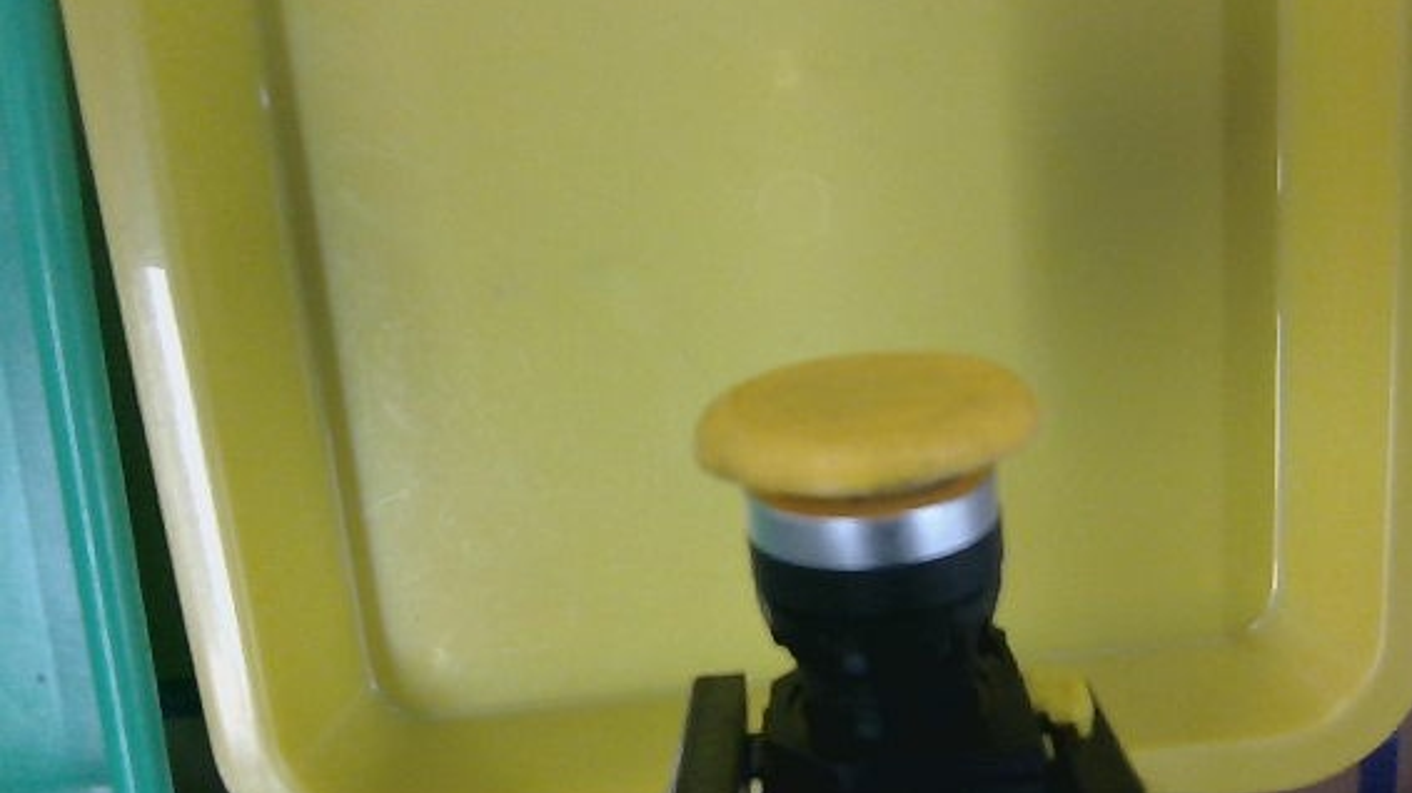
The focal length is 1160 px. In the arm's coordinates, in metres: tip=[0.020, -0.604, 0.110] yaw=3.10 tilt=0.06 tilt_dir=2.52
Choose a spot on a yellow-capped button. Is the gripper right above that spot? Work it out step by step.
Yellow-capped button: at (851, 427)
Spot straight below the gripper: (832, 509)
Gap right in the image: about -0.006 m
Gap up in the image: about 0.050 m
Image right, in the arm's axes = (cos(yaw), sin(yaw)) = (cos(3.10), sin(3.10)) = (-0.999, 0.042)
Image up, in the arm's axes = (-sin(yaw), cos(yaw)) = (-0.042, -0.999)
Move = gap right * image right + gap up * image up = -0.006 * (-0.999, 0.042) + 0.050 * (-0.042, -0.999) = (0.004, -0.050) m
New position = tip + move = (0.020, -0.604) + (0.004, -0.050) = (0.024, -0.654) m
Distance to move = sqrt(0.004^2 + (-0.050)^2) = 0.050 m
Lined up (within 0.02 m)? 0.050 >= 0.02, so no
